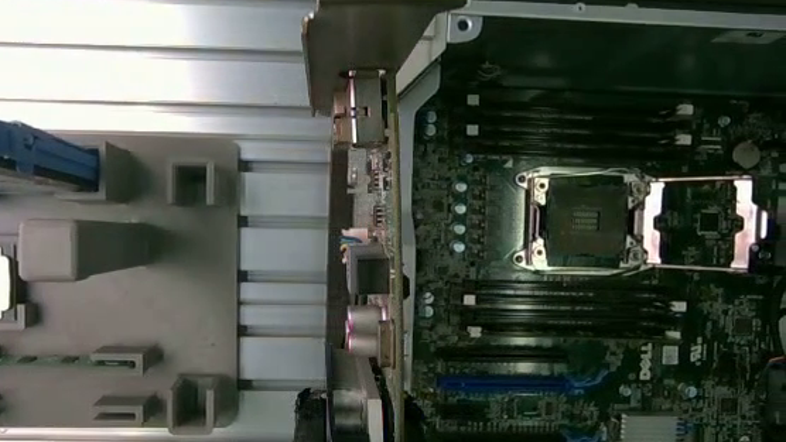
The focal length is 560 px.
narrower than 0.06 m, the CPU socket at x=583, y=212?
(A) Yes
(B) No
B
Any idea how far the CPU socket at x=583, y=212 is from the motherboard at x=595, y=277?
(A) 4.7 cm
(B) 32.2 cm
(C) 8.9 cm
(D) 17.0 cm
A
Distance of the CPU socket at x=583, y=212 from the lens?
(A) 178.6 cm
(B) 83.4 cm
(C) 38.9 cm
C
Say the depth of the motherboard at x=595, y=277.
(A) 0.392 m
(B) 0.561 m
A
